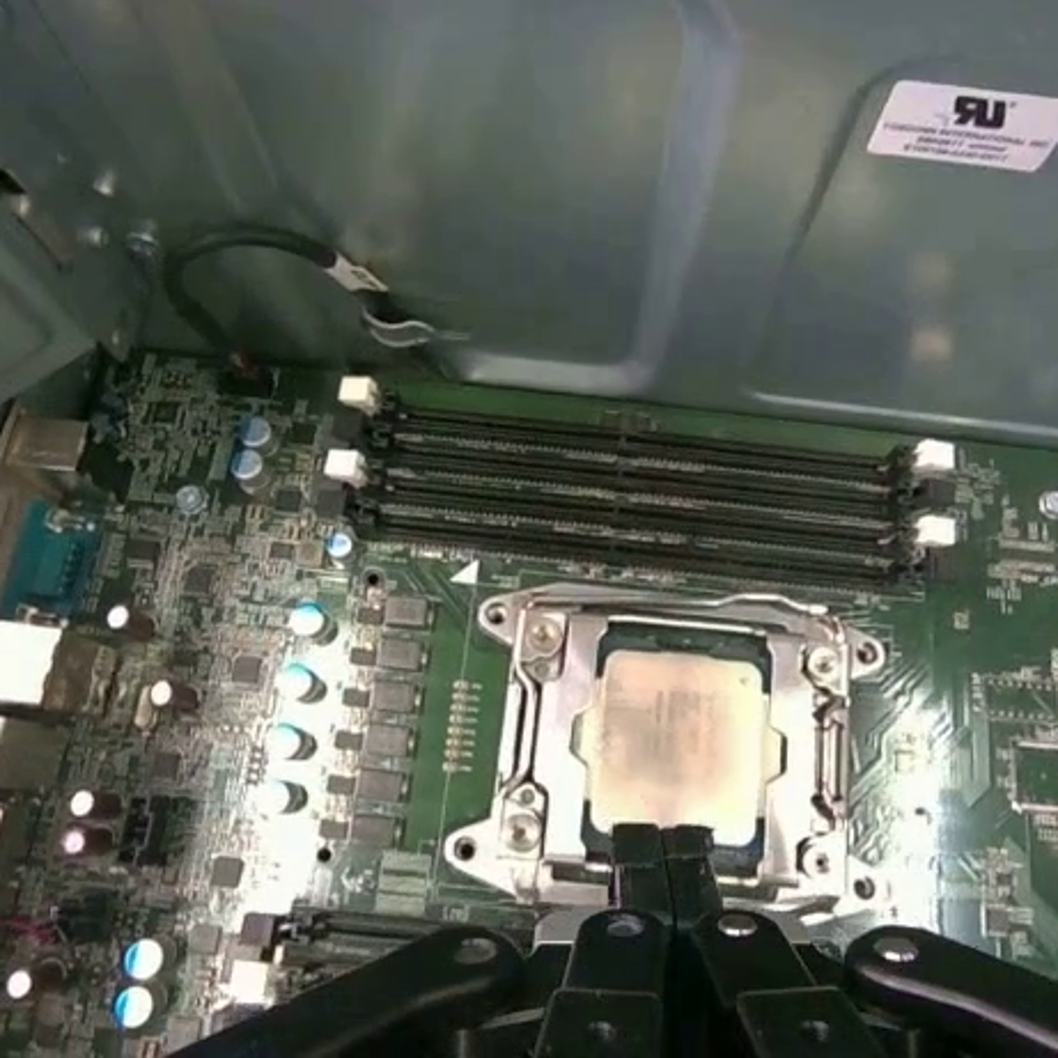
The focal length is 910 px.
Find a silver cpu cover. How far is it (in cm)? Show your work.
Position in the image: (657, 708)
Opposite edges: (502, 741), (845, 758)
Size in pixels = √((845 - 502)² + (758 - 741)²) = 343 px
True size ≈ 8.2 cm
Depth = focal length × true size / size in pixels = 910 × 8.2 / 343 = 21.8 cm
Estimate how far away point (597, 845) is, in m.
0.206
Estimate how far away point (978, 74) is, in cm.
13.8
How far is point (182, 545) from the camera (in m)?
0.230
